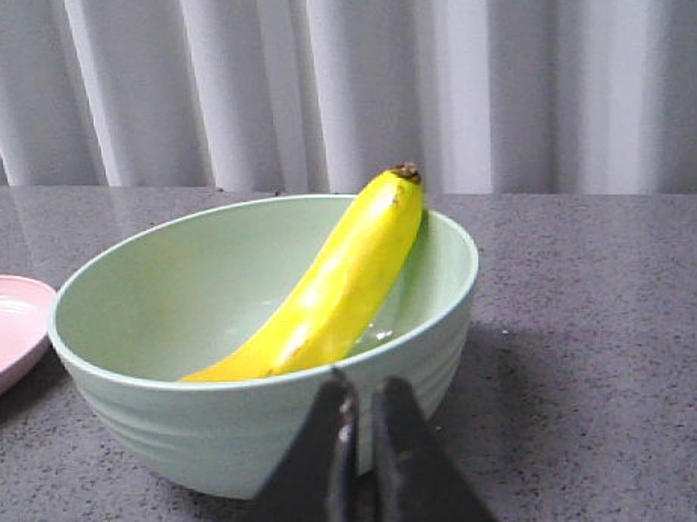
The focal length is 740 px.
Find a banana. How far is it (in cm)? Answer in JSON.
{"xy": [329, 287], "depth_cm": 37.5}
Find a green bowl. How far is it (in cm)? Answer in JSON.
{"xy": [171, 405], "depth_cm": 26.1}
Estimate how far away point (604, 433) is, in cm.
35.8
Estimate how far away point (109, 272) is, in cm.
38.4
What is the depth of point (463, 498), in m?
0.08
